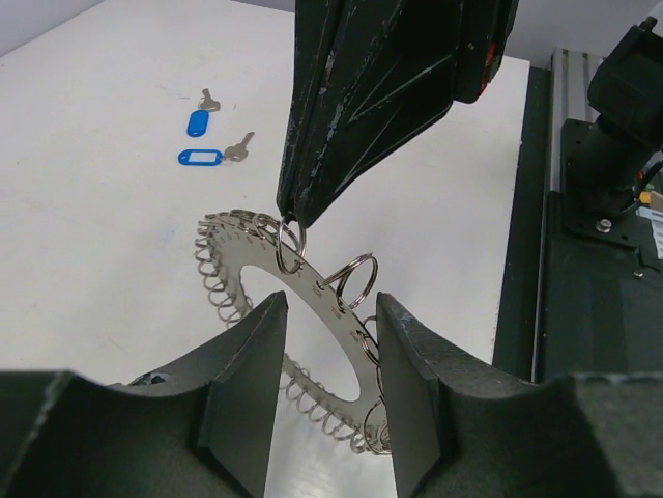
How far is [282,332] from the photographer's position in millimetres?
142

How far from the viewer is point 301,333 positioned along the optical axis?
32.0 cm

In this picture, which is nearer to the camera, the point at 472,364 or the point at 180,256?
the point at 472,364

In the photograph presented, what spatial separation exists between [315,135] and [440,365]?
0.081 meters

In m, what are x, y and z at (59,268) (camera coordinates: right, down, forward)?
(-0.237, 0.011, 0.348)

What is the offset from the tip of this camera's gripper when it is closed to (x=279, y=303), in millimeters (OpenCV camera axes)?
(-16, -1, -15)

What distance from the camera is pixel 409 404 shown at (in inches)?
3.45

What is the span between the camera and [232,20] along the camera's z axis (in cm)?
64.6

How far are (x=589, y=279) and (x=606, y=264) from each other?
0.028m

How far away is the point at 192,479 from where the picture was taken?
63mm

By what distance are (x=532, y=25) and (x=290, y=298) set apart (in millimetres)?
584

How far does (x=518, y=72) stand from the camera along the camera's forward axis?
22.86 inches

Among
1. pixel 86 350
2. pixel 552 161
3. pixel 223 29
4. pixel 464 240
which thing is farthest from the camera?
pixel 223 29

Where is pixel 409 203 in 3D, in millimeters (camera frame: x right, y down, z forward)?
(77, -52, 411)

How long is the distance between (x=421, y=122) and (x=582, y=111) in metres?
0.482

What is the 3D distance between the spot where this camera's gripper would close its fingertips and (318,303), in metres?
0.015

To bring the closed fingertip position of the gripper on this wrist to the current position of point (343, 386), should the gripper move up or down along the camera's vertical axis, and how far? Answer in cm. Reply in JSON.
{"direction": "down", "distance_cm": 7.8}

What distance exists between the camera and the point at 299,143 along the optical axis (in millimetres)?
132

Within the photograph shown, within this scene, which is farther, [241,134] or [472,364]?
[241,134]

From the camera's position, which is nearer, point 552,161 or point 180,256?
point 180,256

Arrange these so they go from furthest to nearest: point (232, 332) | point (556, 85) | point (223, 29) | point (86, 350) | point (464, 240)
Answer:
1. point (223, 29)
2. point (556, 85)
3. point (464, 240)
4. point (86, 350)
5. point (232, 332)

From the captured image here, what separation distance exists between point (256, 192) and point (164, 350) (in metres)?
0.179

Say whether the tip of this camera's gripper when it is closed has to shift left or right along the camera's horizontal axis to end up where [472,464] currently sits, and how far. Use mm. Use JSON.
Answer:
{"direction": "right", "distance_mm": 21}

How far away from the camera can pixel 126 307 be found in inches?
12.88

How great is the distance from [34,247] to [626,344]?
0.508 m

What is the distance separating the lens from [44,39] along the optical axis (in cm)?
58.7

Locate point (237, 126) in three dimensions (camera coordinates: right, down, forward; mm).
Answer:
(-113, -153, 479)
